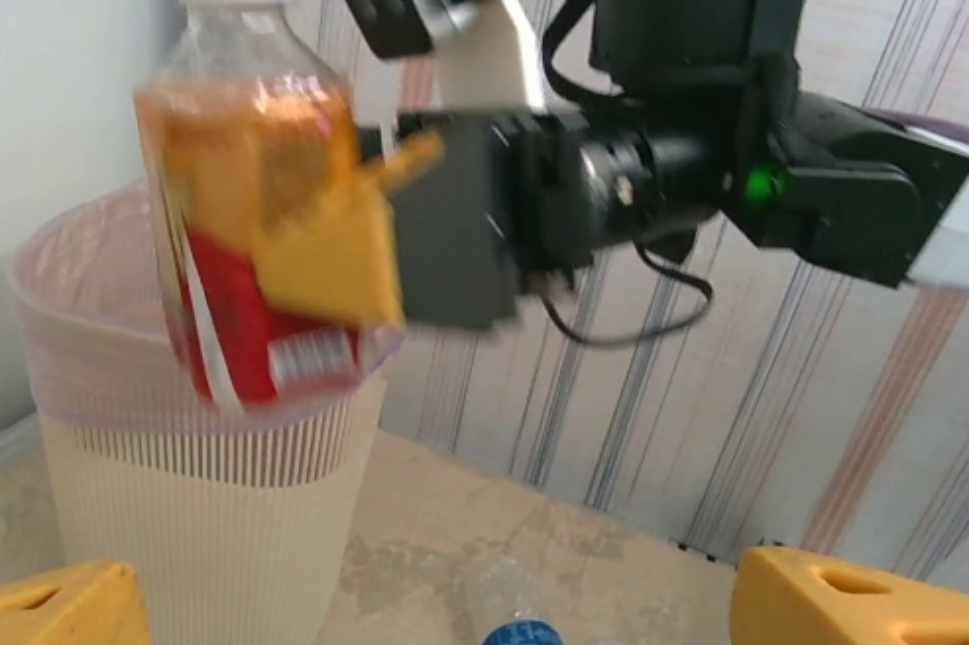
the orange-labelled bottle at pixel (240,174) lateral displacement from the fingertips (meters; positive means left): 0.051
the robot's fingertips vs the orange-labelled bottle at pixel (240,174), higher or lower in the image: lower
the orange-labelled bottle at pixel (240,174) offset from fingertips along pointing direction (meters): 0.129
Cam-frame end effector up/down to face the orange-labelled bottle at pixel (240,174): up
